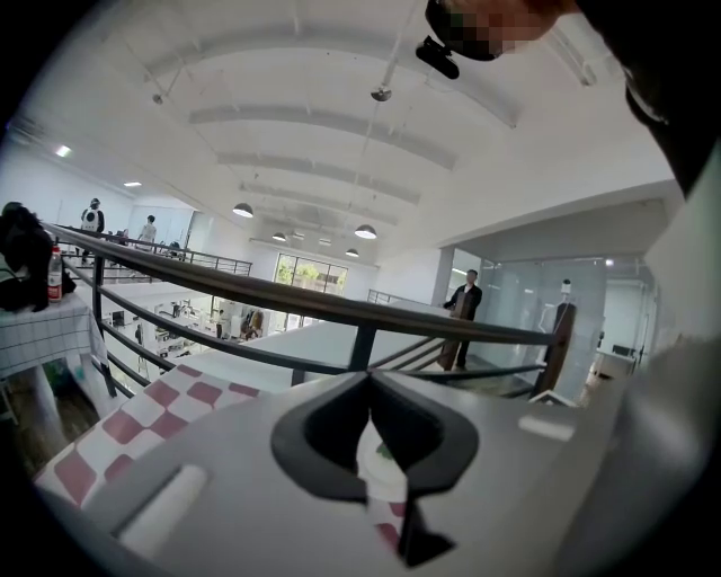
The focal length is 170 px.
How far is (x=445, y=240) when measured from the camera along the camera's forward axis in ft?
9.269

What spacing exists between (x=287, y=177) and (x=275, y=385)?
4.435 metres

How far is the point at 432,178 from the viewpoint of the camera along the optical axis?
3.085 metres

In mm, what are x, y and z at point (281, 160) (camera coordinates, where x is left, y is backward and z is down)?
(1933, -3159, -2971)

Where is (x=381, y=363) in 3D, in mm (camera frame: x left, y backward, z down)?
(-215, -2074, 963)

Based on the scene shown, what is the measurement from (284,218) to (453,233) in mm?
4939

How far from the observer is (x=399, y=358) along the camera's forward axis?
2.145 metres

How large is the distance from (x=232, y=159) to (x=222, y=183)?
721mm

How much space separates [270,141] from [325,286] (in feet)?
13.254

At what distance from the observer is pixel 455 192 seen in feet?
8.311

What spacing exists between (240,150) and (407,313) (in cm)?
483.0

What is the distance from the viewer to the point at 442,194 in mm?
2936

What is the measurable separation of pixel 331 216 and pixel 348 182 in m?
1.687

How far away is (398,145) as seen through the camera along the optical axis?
2381 millimetres

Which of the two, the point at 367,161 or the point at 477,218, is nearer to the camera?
the point at 477,218

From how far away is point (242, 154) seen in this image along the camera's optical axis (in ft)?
9.447

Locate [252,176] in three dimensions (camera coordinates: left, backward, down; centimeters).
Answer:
(287.8, -345.1, -289.9)

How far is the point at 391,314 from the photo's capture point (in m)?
0.517

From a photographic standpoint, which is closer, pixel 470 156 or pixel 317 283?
pixel 470 156

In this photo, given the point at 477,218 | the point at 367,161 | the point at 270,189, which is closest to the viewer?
the point at 477,218

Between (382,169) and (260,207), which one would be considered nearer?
(382,169)

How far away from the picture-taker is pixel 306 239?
209.75 inches

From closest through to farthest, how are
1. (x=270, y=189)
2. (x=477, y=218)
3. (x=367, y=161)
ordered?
1. (x=477, y=218)
2. (x=367, y=161)
3. (x=270, y=189)
